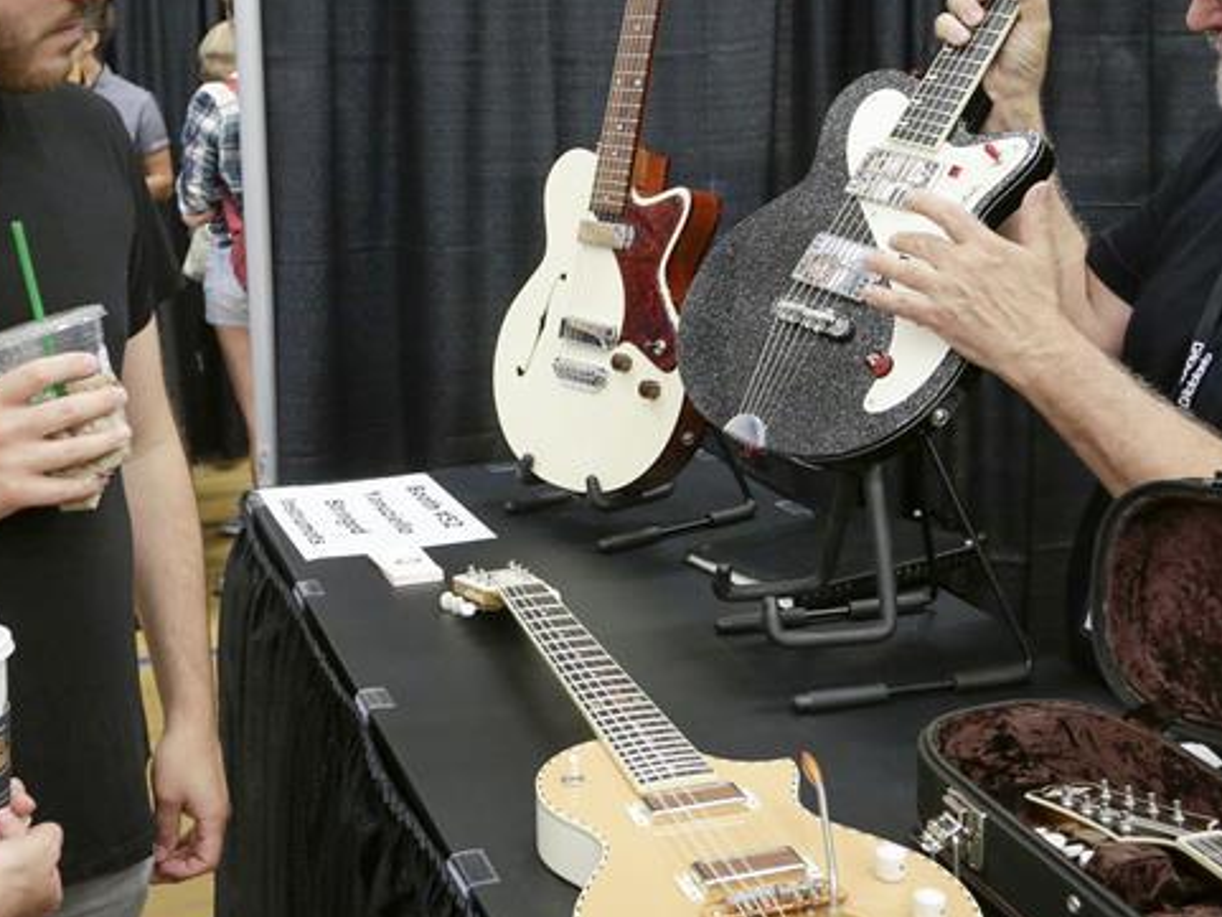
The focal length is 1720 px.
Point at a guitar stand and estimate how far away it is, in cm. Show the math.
Pixel: (870, 590)
Edge pixels: (717, 595), (1002, 585)
Size in pixels = √((1002 - 717)² + (595 - 585)²) = 285 px
Actual size ≈ 23.6 cm
Distance = focal length × actual size / size in pixels = 1720 × 23.6 / 285 = 142.4 cm
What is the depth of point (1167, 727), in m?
1.17
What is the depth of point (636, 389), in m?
1.64
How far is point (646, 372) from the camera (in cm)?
163.5
